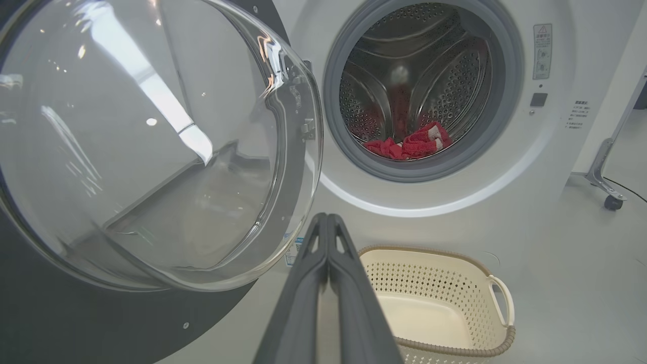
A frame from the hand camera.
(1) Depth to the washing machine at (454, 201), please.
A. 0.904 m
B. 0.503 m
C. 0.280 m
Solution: B.
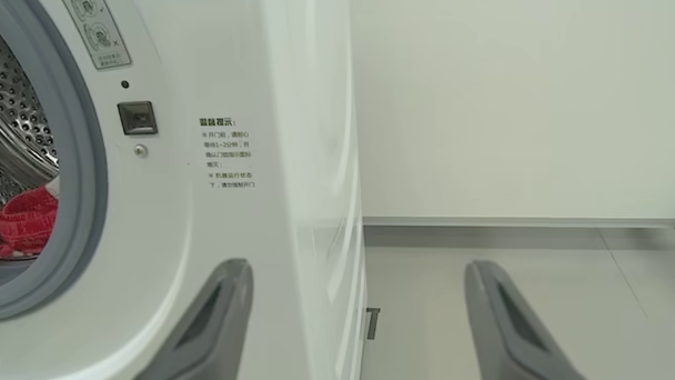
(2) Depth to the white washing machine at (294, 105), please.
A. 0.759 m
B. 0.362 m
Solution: B.
